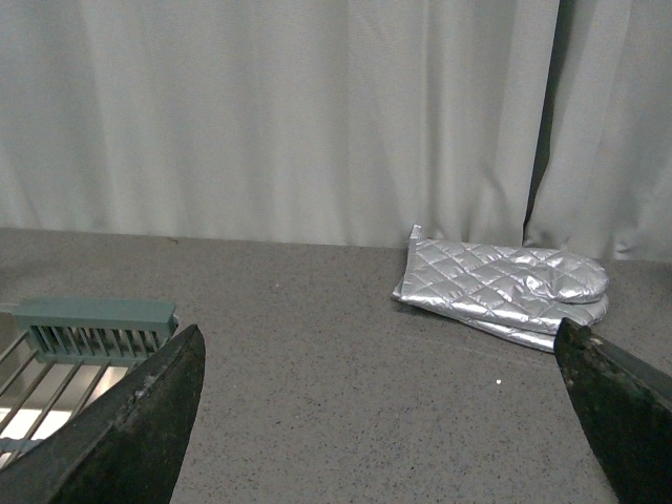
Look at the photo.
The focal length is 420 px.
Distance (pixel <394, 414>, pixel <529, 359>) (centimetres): 18.1
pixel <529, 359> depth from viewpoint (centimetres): 47.3
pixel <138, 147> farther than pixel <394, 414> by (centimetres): 20.0
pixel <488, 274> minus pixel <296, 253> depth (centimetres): -9.2
